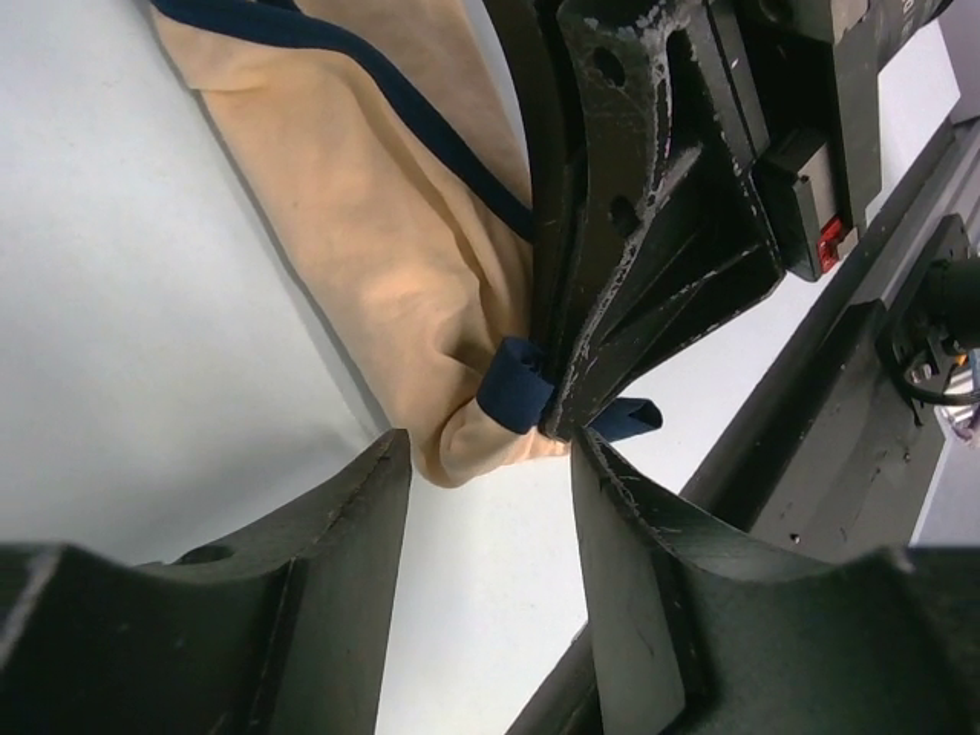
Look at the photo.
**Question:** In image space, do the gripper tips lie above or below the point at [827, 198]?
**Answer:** In the image, the gripper tips are below the point at [827, 198].

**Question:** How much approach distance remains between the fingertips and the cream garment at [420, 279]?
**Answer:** Roughly 1.5 in ahead of the tips.

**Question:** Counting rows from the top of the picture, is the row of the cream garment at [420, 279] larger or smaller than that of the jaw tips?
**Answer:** The row number is smaller for the cream garment at [420, 279].

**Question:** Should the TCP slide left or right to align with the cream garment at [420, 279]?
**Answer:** Left!

